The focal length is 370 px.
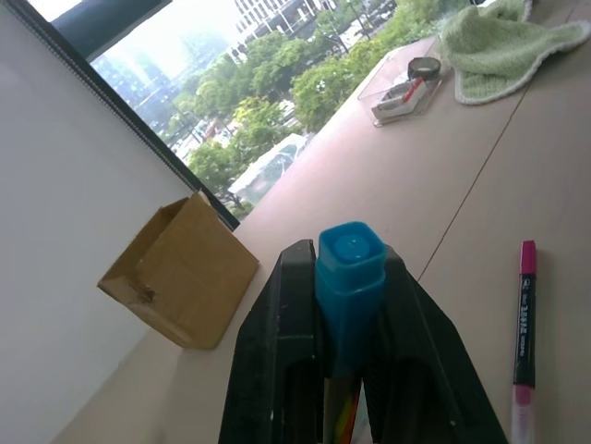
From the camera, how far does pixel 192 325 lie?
16.37 inches

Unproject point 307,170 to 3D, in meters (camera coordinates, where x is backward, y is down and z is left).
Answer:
(-0.624, -0.090, -0.020)

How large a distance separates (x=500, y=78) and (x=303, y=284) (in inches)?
18.69

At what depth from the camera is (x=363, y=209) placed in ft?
1.329

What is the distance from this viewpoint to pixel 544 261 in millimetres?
231

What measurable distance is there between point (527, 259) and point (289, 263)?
21.6 cm

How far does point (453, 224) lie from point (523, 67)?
0.238 meters

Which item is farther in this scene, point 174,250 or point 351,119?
point 351,119

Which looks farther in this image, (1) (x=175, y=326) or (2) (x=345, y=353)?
(1) (x=175, y=326)

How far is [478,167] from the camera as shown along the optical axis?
13.16 inches

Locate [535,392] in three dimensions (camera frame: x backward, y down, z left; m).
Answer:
(-0.184, 0.087, -0.123)

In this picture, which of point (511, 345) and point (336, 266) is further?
point (511, 345)

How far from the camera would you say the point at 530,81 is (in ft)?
1.295

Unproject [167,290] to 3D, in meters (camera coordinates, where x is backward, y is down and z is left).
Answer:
(-0.402, 0.075, 0.141)

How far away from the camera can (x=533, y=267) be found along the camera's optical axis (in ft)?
0.744

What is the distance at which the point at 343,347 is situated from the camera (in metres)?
0.067

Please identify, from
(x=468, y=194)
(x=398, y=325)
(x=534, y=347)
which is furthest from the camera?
(x=468, y=194)

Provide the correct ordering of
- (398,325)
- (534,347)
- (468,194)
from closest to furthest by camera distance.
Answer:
(398,325) → (534,347) → (468,194)

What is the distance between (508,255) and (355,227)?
22.7 centimetres

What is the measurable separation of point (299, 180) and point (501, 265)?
15.98 inches

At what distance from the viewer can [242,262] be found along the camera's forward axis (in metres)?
0.483

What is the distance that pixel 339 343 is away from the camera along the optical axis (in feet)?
0.219

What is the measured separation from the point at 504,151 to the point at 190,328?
0.371 m
